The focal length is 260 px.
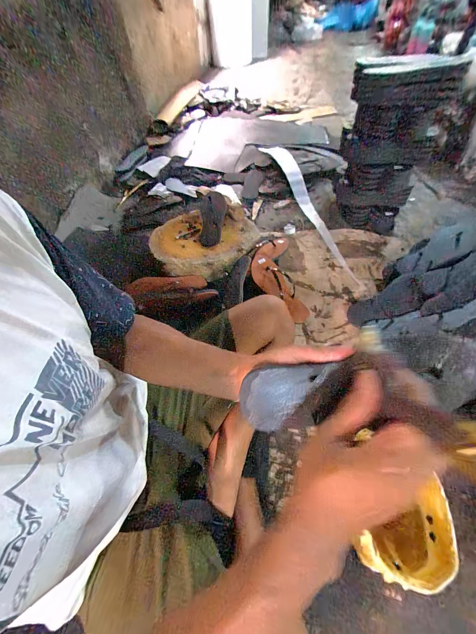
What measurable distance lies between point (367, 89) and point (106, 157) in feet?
3.63

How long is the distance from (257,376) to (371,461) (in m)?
0.12

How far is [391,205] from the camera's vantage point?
2.949ft

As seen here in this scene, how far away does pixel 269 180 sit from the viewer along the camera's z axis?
1149 millimetres

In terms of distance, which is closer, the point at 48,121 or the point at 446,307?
the point at 446,307

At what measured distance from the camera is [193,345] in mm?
348

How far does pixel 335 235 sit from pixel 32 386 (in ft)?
3.08

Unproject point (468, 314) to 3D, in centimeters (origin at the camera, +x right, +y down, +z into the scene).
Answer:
(51.5, -0.6, 57.5)

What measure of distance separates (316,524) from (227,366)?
17.4 cm

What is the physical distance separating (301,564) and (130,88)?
1.89 m

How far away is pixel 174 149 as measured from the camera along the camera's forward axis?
1408 mm

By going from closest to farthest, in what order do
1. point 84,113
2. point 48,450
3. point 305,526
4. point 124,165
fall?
point 305,526 → point 48,450 → point 84,113 → point 124,165

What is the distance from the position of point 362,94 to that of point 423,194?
0.46m

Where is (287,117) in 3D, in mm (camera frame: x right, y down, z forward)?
(302, -1223, 1571)

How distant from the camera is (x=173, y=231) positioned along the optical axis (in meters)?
0.91

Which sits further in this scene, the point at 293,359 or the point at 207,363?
the point at 207,363

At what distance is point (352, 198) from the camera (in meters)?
0.99

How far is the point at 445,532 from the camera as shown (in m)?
0.35

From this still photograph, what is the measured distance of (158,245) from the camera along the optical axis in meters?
0.87

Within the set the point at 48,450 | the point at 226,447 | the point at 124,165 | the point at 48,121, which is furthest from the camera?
the point at 124,165

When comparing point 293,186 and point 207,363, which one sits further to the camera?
point 293,186

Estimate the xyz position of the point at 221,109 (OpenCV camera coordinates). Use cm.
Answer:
(-9.9, -128.1, 158.5)

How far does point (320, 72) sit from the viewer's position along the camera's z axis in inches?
70.53
